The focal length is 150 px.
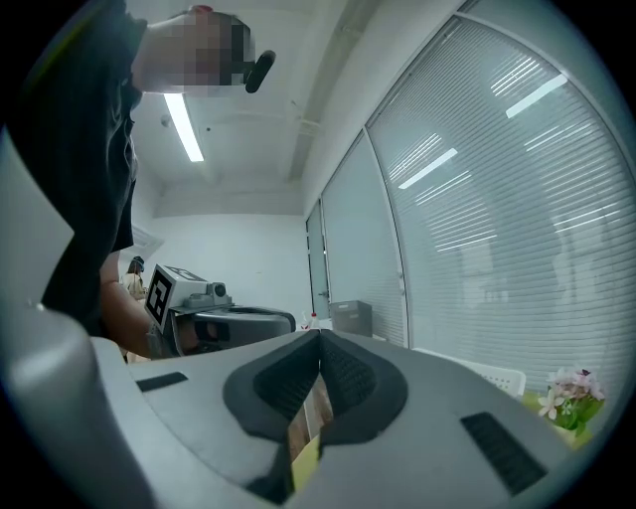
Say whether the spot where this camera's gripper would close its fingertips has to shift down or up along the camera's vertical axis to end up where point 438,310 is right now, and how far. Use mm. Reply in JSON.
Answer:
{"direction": "down", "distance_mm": 201}

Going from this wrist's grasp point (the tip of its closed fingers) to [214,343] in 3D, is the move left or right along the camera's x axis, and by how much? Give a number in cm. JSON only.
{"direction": "left", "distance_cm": 10.0}

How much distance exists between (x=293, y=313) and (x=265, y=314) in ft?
8.209

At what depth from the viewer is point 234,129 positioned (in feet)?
5.352

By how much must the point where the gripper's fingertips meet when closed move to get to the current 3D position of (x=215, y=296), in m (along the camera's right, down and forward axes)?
(-0.129, 0.000, 0.062)

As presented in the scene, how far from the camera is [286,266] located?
2553 millimetres

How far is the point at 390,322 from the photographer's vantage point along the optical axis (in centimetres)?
87.8

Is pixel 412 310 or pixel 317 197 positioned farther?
pixel 317 197

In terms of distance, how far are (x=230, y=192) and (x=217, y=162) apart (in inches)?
23.60

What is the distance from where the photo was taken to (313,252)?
2406mm

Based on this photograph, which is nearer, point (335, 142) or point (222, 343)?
point (222, 343)

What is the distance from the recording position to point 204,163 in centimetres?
198.2

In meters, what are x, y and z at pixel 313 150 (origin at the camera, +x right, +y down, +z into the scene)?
(-0.110, -1.733, 2.170)

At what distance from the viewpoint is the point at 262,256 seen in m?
2.461

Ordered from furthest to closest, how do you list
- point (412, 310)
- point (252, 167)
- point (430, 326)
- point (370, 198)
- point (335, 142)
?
point (252, 167), point (335, 142), point (370, 198), point (412, 310), point (430, 326)

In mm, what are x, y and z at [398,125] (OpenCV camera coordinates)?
(478, -794, 681)

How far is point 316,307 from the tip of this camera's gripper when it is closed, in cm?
235.3

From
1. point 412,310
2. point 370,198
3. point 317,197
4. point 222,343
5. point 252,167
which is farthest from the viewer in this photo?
point 252,167

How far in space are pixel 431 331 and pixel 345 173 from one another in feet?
4.727

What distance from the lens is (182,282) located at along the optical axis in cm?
13.4

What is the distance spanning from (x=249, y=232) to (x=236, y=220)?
13.60 inches

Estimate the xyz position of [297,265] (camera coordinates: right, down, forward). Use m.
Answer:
(-0.396, 0.170, 2.613)

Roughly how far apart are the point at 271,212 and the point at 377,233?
2.209 metres

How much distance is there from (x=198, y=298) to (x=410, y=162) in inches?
39.14

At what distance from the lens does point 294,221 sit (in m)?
2.760

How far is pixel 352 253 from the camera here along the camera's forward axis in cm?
131.2

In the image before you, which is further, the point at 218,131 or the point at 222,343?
the point at 218,131
